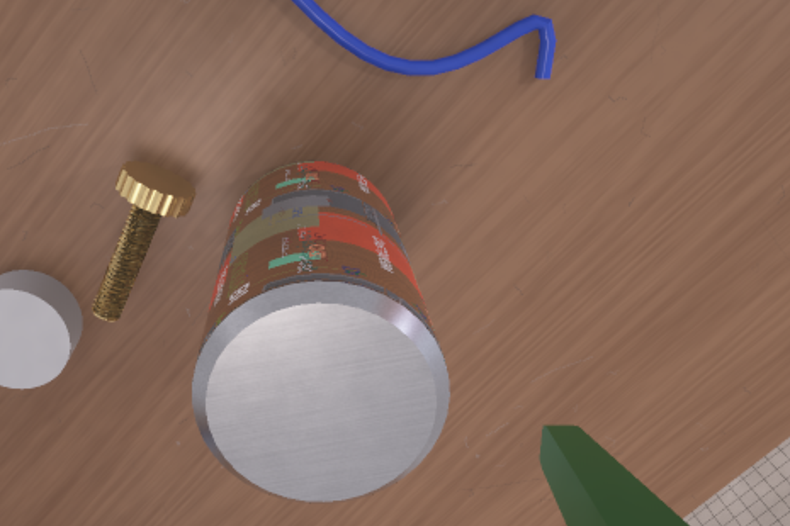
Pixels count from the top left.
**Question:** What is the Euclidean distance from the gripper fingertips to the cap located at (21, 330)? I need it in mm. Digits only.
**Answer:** 198

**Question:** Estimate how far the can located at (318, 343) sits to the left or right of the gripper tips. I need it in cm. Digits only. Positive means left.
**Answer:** -1.5

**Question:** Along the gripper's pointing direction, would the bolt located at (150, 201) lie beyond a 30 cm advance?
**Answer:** no

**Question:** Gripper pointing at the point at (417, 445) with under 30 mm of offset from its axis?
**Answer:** no

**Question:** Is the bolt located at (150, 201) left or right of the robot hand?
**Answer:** left

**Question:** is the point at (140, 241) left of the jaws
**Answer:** yes

